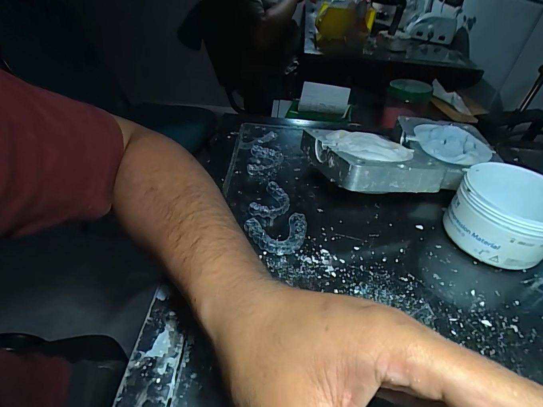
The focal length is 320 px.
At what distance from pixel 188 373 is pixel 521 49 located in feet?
3.32

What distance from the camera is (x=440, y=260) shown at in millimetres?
298

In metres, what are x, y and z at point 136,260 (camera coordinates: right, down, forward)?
(-0.492, 0.209, 1.151)

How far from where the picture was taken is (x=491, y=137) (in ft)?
1.78

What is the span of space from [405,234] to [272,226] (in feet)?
0.45

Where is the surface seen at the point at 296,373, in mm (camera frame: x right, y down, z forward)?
(9, 63, 116)

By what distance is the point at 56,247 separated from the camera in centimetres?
114.9

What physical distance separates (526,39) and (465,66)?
131 mm

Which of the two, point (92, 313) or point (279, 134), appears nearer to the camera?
point (279, 134)

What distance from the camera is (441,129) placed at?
43.0 centimetres

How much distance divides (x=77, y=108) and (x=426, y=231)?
34.6 cm

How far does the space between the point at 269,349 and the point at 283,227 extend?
0.19 metres

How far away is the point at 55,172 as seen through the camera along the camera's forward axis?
24.0 cm

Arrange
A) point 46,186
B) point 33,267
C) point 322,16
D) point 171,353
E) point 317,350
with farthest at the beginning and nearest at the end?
point 33,267 > point 322,16 > point 46,186 > point 171,353 > point 317,350

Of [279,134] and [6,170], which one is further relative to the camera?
[279,134]

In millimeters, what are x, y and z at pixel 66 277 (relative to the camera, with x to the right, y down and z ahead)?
(-721, 258, 1105)

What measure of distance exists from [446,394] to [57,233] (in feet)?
4.53

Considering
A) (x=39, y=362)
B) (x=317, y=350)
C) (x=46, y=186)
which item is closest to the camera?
(x=317, y=350)

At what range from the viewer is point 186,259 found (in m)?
0.19

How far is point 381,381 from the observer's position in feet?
0.36

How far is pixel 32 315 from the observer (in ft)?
3.25

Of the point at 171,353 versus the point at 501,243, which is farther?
the point at 501,243

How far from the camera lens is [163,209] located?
230mm
